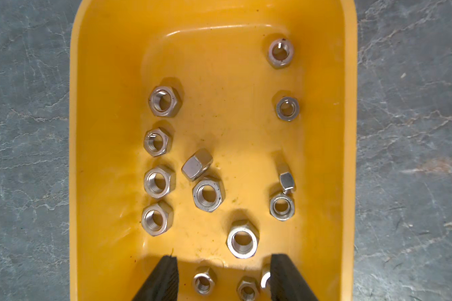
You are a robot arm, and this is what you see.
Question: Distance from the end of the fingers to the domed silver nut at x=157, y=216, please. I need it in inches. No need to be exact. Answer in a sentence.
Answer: Measured from the fingertips, the domed silver nut at x=157, y=216 is 5 in away.

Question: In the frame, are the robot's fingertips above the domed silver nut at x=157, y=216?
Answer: No.

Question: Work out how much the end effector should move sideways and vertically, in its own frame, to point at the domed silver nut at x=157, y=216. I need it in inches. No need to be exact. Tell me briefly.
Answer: It's 2 in left and 2 in down.

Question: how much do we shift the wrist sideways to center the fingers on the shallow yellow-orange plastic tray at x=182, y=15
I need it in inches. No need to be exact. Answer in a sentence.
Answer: The horizontal offset in the image from the tool tip to the shallow yellow-orange plastic tray is 1 in left.

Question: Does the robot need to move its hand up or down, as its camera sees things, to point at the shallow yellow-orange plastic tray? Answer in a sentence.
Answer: Pointing the TCP at the shallow yellow-orange plastic tray means moving it in the image up.

